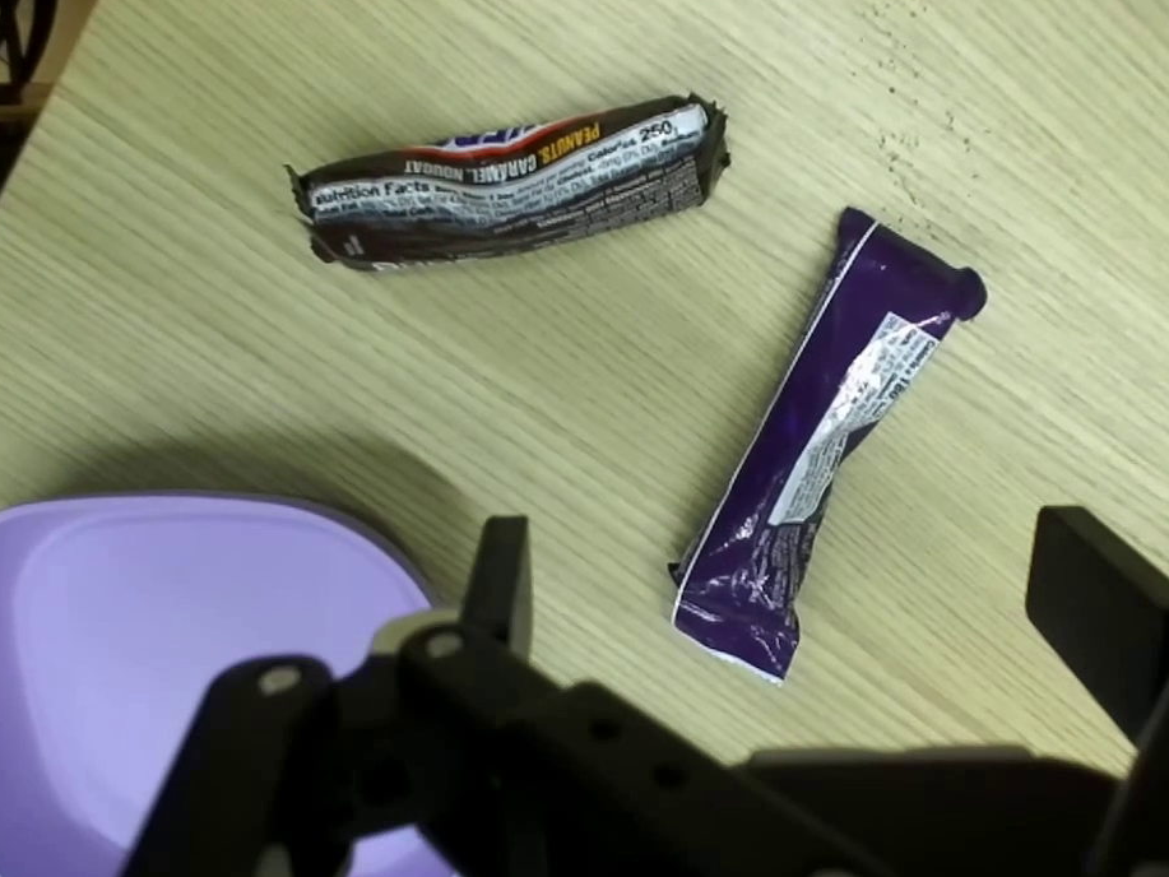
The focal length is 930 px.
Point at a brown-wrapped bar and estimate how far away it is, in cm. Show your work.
Pixel: (509, 186)
Edges: (307, 227), (728, 149)
Apparent span = sqrt((728 - 307)**2 + (227 - 149)**2) = 428 px
Actual span ~ 12.1 cm
Depth = focal length * actual span / apparent span = 930 * 12.1 / 428 = 26.3 cm
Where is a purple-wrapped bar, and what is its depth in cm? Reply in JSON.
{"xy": [802, 468], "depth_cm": 27.6}
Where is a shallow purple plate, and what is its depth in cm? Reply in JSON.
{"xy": [152, 659], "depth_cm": 34.0}
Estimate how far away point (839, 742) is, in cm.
33.5
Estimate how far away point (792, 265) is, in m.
0.285
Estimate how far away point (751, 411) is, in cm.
30.0
